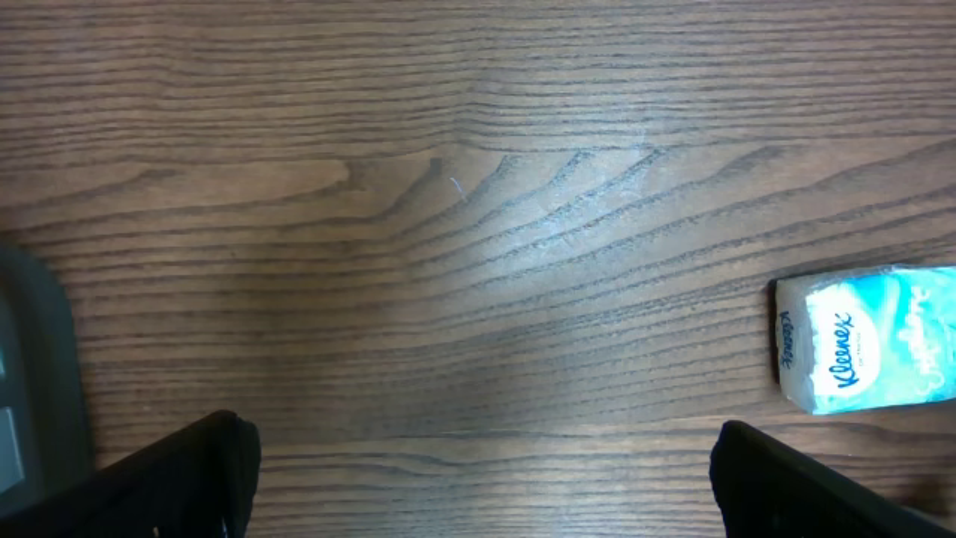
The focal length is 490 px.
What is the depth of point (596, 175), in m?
0.207
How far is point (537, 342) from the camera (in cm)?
21.2
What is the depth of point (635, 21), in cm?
20.2
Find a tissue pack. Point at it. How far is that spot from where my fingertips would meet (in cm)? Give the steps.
Where the fingertips would meet: at (475, 441), depth: about 9.5 cm
Tissue pack: at (864, 319), depth: about 18.5 cm
Ahead = object depth - fingertip depth = 18.5 - 9.5 = 9.0 cm
Right of the fingertips: about 14.9 cm
Down from the fingertips: about -1.5 cm
Distance = sqrt(ahead^2 + right^2 + down^2) = sqrt(9.0^2 + 14.9^2 + (-1.5)^2) = 17.5 cm
